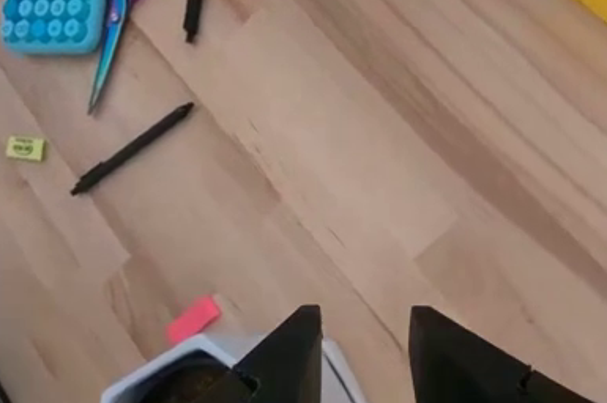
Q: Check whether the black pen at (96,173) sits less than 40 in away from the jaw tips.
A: yep
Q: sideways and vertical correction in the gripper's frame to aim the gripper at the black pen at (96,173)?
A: 8.5 in to the left and 2.0 in down
